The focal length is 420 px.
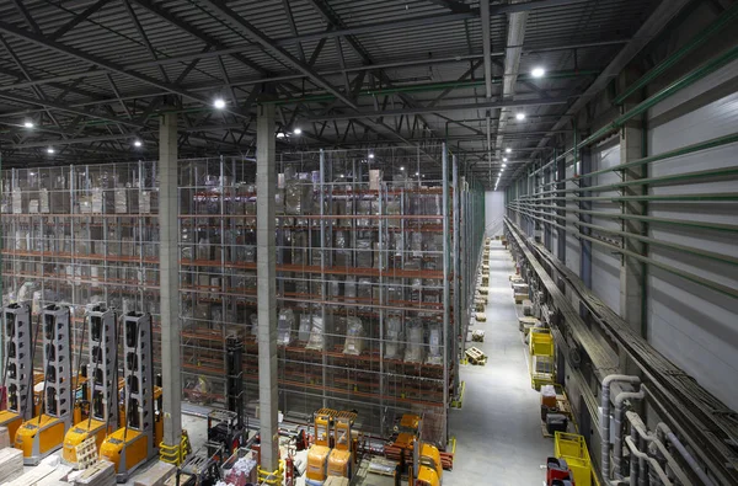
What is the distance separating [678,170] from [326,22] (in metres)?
6.03

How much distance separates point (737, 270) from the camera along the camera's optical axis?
4598 mm

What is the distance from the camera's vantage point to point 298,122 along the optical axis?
1294cm

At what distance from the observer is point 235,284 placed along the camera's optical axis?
1433 cm

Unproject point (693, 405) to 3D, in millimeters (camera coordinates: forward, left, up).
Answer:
(4637, -3602, -1805)

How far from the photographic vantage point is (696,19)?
221 inches

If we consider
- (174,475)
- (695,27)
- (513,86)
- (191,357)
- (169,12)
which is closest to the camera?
(695,27)

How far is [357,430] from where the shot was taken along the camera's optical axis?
12.6 m

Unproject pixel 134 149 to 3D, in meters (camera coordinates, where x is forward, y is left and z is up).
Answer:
(19.86, 11.15, 4.45)

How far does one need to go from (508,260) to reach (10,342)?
4476 centimetres

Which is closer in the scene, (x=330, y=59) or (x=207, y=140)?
(x=330, y=59)

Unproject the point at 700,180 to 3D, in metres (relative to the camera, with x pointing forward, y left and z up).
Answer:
(5.32, -4.23, 0.80)

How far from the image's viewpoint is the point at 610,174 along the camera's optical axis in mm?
9234

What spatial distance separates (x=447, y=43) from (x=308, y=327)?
355 inches

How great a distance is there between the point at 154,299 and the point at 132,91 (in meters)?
8.00

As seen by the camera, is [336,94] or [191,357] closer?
[336,94]

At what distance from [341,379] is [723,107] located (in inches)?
443

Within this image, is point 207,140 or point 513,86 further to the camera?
point 207,140

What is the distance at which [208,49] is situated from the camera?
26.1 ft

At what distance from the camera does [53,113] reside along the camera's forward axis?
546 inches

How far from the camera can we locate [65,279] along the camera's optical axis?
55.5ft

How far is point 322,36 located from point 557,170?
1236 centimetres

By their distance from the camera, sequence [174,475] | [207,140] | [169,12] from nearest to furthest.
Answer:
[169,12] → [174,475] → [207,140]
